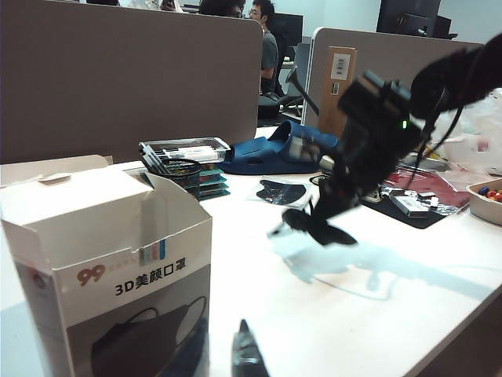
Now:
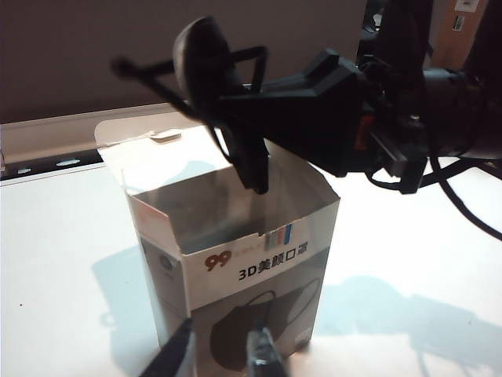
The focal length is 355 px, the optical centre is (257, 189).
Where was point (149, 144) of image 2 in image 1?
[36, 186]
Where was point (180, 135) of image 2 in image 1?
[68, 177]
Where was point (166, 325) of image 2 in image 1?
[46, 354]
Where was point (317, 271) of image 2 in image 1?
[201, 289]
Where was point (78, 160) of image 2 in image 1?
out of view
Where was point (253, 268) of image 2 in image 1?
[130, 283]
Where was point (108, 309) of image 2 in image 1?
out of view
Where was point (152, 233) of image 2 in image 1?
[24, 254]
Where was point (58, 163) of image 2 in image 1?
out of view
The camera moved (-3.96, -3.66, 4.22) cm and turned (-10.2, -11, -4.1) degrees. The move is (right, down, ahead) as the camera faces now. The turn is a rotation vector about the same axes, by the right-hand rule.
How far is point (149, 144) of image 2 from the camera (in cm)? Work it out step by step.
Match in image 1: (36, 186)
Lens distortion: small
Corrected for the turn = (36, 186) rotated by (10.2, 11, 4.1) degrees = (121, 113)
Parallax in y = 113 - 144 = -31 px
Pixels from centre = 113 - 189 = -76 px
Depth = (focal length * move down - pixels from centre * move ahead) / parallax = (355 * (-3.66) - (-76) * 4.22) / (-31) = (-1299.3 - (-320.72)) / (-31) = -978.58 / (-31) = 31.6 cm
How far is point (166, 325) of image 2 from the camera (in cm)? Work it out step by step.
Match in image 1: (46, 354)
Lens distortion: small
Corrected for the turn = (46, 354) rotated by (10.2, 11, 4.1) degrees = (131, 261)
Parallax in y = 261 - 325 = -64 px
Pixels from centre = 261 - 189 = 72 px
Depth = (focal length * move down - pixels from centre * move ahead) / parallax = (355 * (-3.66) - 72 * 4.22) / (-64) = (-1299.3 - 303.84) / (-64) = -1603.14 / (-64) = 25.0 cm
